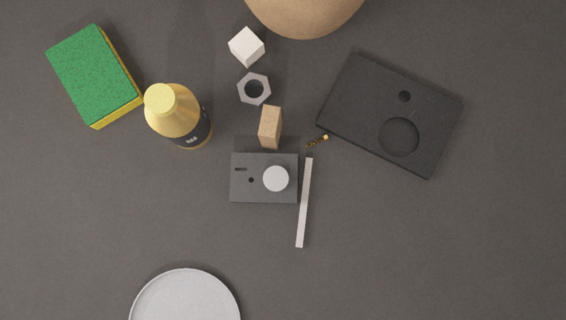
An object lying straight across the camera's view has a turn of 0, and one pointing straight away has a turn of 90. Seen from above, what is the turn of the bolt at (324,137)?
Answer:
26 deg
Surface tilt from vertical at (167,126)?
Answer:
28 deg
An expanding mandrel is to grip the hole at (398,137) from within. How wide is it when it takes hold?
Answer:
2 inches
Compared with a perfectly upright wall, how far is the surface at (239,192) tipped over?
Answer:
90 deg
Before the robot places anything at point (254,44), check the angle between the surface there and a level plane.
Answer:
0 deg
